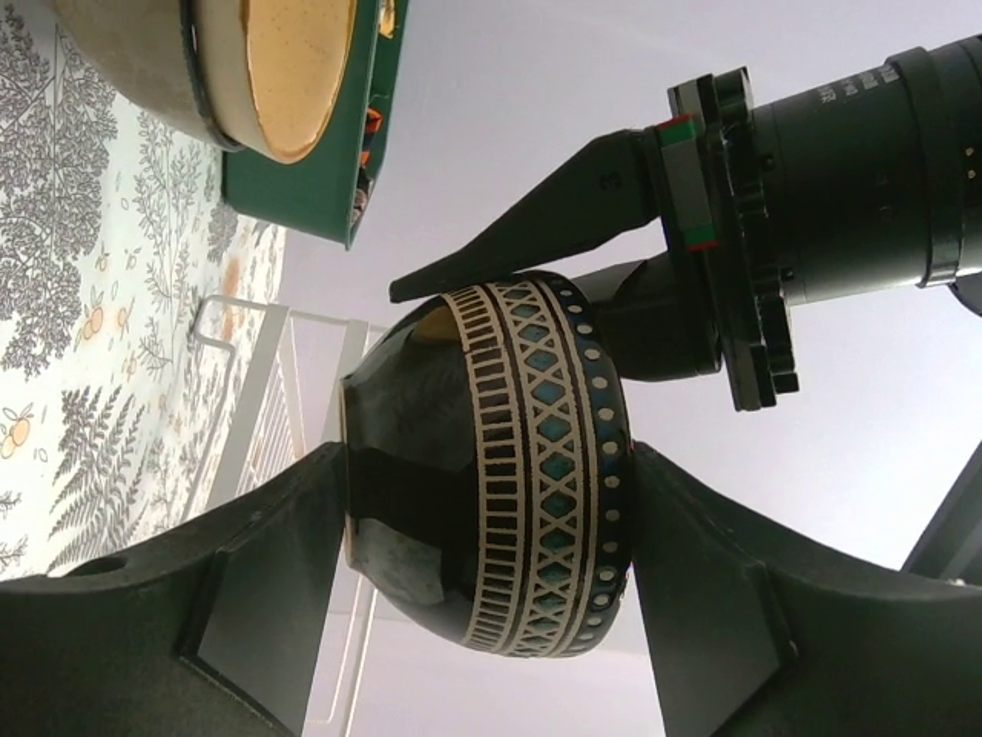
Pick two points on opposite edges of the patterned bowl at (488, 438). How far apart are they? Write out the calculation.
Physical size: about 9.0 cm
Edge pixels: (484, 285), (492, 651)
Size in the image = sqrt((492 - 484)^2 + (651 - 285)^2) = 366 px
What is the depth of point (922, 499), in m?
0.83
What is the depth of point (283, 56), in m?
0.23
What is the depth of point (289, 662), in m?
0.10
